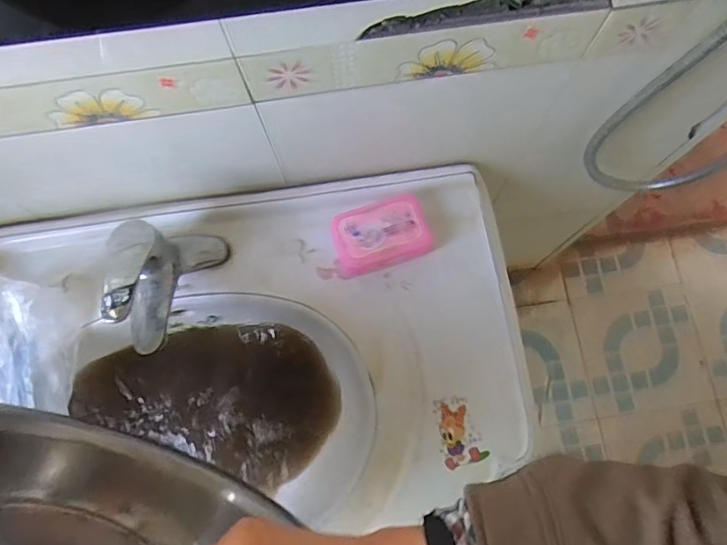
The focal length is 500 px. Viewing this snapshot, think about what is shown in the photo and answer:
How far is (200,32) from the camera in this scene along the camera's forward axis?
370 mm

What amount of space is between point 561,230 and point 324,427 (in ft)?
2.28

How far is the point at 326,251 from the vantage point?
0.62 metres

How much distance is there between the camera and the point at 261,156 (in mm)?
548

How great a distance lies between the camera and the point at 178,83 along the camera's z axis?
0.42 metres

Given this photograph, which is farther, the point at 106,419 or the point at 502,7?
the point at 106,419

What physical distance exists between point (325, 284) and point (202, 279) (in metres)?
0.15

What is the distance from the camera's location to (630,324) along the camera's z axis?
1296mm

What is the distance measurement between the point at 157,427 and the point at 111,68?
1.415 ft

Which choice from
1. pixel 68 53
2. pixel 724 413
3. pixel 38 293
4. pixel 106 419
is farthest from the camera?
pixel 724 413

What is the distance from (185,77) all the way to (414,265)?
0.32 meters

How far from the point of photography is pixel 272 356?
2.151 ft

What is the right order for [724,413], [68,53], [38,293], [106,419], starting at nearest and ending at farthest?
[68,53]
[38,293]
[106,419]
[724,413]

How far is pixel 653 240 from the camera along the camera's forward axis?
1.35 metres

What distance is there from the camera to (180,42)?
0.38 meters

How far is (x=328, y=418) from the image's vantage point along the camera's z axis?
0.64 meters

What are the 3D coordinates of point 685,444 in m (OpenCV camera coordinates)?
(0.774, 0.413, 1.194)

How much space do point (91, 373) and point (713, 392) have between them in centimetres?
137.6

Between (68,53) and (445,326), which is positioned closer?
(68,53)

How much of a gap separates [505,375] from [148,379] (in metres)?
0.45

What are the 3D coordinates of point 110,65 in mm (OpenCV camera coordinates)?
(-198, -162, 394)

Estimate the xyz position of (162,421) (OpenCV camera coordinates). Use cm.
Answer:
(-25.4, 18.8, 63.5)

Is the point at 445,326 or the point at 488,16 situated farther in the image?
the point at 445,326
